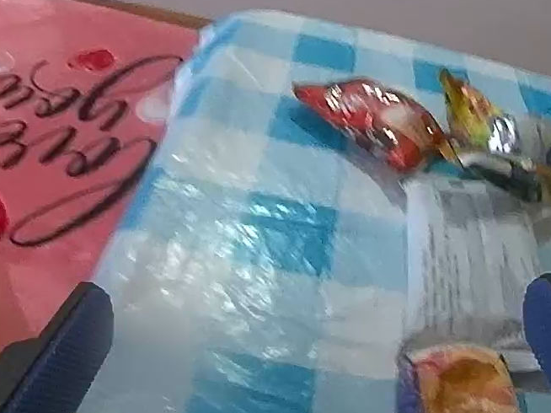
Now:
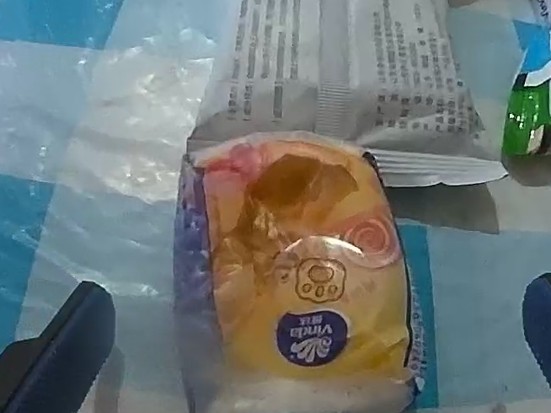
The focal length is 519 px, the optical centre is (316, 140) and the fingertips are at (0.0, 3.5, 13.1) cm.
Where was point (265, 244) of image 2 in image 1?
[449, 404]
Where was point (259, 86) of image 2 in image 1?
[440, 315]
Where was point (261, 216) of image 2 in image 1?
[447, 389]
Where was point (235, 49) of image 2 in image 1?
[423, 290]
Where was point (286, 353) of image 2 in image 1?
out of view
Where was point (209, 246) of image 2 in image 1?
[422, 406]
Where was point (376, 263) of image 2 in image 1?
[508, 412]
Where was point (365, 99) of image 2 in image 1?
[497, 322]
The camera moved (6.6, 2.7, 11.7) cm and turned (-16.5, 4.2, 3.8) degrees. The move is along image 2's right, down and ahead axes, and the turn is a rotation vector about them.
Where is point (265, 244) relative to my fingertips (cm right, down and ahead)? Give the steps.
In image 1: (449, 404)
Lens distortion: too large to triangulate
Depth ≈ 12.9 cm
Right of the camera = (x - centre x) · depth / focal length = (265 - 316) · 12.9 / 519 = -1.3 cm
Down from the camera = (y - centre y) · depth / focal length = (244 - 140) · 12.9 / 519 = 2.6 cm
From the fingertips = (right, down, depth) - fingertips = (-1.3, 2.6, 12.9) - (0.0, 3.5, 13.1) = (-1.3, -0.9, -0.2) cm
Between the fingers? yes
